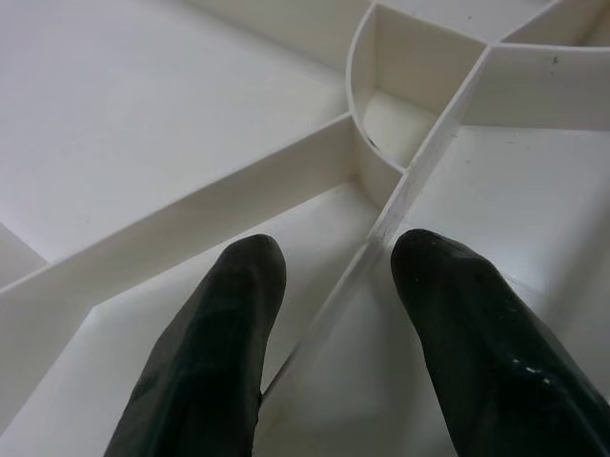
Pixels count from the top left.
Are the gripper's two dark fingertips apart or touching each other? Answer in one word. Apart
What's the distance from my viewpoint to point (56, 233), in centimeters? 14.2cm
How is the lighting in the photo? Dim, with soft shadows
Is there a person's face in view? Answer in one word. No
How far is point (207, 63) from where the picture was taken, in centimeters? 15.9cm
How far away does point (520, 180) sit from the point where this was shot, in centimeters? 12.2cm
